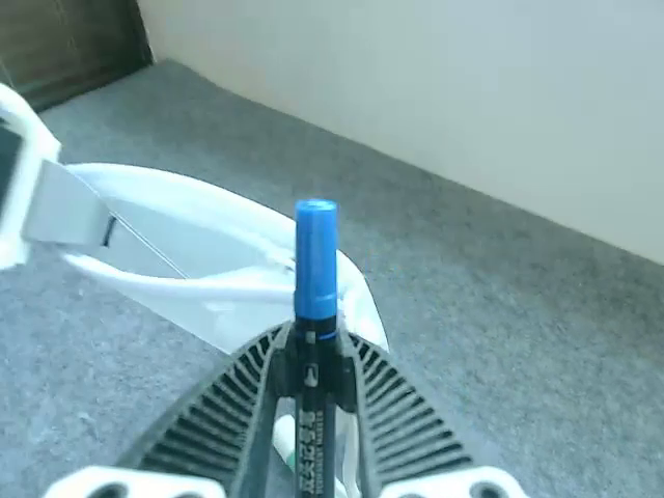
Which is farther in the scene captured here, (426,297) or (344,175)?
(344,175)

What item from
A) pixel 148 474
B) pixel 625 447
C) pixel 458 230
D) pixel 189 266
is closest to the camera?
pixel 148 474

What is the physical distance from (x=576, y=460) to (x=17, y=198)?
336 millimetres

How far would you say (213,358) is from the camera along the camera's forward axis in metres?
0.35

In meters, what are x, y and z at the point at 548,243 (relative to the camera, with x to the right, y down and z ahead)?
(0.195, -0.006, 0.447)

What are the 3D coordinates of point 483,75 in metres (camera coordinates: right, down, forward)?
(0.126, -0.157, 0.424)

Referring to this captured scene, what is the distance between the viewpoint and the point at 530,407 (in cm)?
33.2

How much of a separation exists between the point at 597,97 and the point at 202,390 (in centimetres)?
39.8

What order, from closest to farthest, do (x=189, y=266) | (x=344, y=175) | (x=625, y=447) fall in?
(x=189, y=266)
(x=625, y=447)
(x=344, y=175)

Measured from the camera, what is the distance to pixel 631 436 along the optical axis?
318mm

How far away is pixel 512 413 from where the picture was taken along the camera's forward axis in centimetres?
32.8

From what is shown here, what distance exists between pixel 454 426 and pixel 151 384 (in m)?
0.30

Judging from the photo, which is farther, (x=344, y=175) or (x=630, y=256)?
(x=344, y=175)

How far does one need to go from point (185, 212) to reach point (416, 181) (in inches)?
14.51

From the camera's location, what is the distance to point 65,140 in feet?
1.85

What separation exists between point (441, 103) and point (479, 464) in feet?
1.42

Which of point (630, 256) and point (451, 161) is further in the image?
point (451, 161)

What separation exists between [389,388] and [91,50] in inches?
28.33

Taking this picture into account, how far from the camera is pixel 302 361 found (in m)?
0.12

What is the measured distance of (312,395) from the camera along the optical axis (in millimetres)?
120

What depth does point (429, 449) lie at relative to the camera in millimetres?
85

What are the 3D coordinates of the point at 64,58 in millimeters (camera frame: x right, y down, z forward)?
(-373, -254, 624)

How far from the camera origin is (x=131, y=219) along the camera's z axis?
186mm
